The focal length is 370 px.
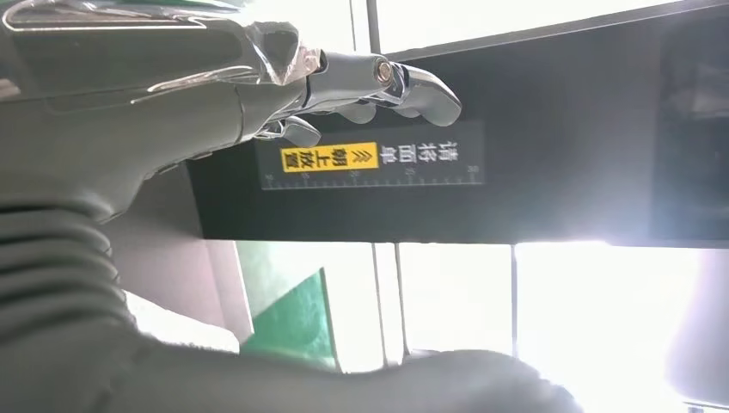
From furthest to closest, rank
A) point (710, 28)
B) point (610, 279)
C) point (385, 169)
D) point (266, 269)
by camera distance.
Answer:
point (610, 279) → point (266, 269) → point (385, 169) → point (710, 28)

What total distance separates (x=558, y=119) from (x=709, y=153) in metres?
0.08

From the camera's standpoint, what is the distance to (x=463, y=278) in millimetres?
2126

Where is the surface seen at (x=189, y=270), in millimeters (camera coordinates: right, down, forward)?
(-171, 65, 360)

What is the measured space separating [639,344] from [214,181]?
204.2 centimetres

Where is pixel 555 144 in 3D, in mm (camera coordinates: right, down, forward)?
(124, -39, 239)

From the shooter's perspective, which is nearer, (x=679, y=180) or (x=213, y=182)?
(x=679, y=180)

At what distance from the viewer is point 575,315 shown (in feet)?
5.93

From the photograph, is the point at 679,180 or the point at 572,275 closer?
the point at 679,180

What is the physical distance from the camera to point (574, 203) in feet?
0.80

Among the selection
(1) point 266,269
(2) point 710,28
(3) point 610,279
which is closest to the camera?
(2) point 710,28

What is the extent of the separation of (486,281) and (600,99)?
1995 mm

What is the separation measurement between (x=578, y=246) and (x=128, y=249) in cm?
34.1

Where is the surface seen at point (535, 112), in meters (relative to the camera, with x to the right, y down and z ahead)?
(0.110, -0.059, 0.239)

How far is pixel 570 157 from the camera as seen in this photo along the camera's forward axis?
237 mm

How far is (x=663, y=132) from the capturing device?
21.6 cm

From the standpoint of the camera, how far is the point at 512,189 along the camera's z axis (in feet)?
0.84

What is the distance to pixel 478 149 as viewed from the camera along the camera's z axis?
0.26m

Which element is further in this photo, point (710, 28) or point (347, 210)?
point (347, 210)

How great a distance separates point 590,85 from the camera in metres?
0.22

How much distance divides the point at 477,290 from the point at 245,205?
6.496ft

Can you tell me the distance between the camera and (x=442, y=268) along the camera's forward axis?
85.30 inches

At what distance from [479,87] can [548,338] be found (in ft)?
6.59
